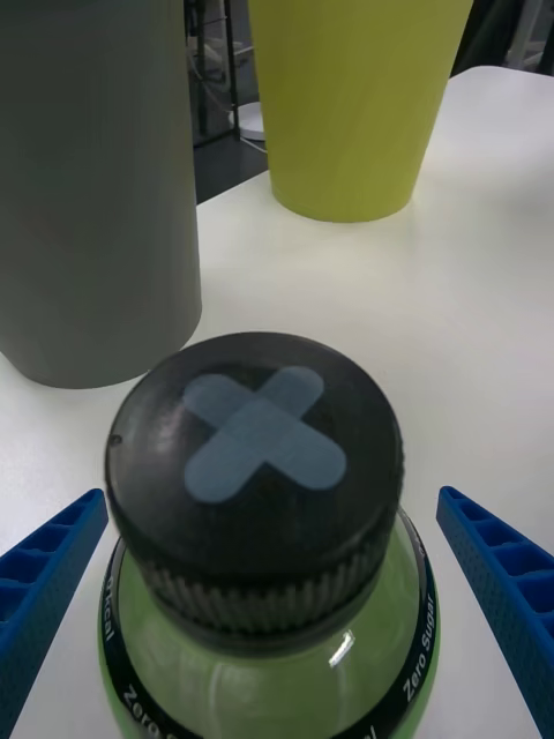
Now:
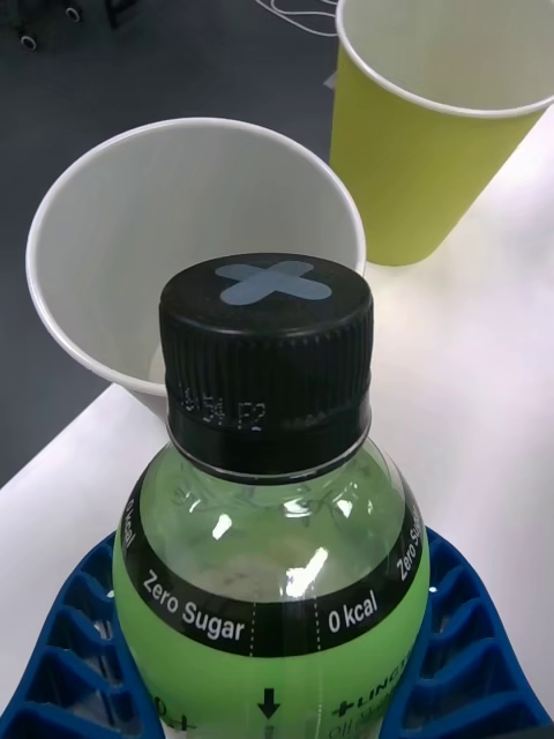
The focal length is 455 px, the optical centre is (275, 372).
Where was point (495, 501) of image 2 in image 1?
[495, 472]
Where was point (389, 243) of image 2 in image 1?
[329, 179]
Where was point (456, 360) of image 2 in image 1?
[424, 304]
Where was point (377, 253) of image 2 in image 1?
[321, 202]
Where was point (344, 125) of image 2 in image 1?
[251, 20]
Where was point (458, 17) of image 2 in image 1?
out of view
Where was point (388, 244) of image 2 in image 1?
[329, 182]
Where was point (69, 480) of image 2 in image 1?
out of view
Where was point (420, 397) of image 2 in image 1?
[372, 341]
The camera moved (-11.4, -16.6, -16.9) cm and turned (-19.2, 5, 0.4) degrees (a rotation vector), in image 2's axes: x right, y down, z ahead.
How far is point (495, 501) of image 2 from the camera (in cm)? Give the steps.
In image 1: (495, 472)
Lens distortion: small
Corrected for the turn = (495, 472) rotated by (19.2, -5, -0.4) degrees = (445, 315)
Shift in y = 315 − 501 = -186 px
Pixels from centre = 315 − 372 = -57 px
Depth = (focal length × move down − pixels from centre × move ahead) ÷ shift = (455 × (-16.6) − (-57) × (-16.9)) ÷ (-186) = (-7553 − 963.3) ÷ (-186) = -8516.3 ÷ (-186) = 45.8 cm
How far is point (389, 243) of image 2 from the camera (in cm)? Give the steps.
In image 1: (329, 179)
Lens distortion: small
Corrected for the turn = (329, 179) rotated by (19.2, -5, -0.4) degrees = (295, -38)
Shift in y = -38 − 243 = -281 px
Pixels from centre = -38 − 372 = -410 px
Depth = (focal length × move down − pixels from centre × move ahead) ÷ shift = (455 × (-16.6) − (-410) × (-16.9)) ÷ (-281) = (-7553 − 6929) ÷ (-281) = -14482 ÷ (-281) = 51.5 cm
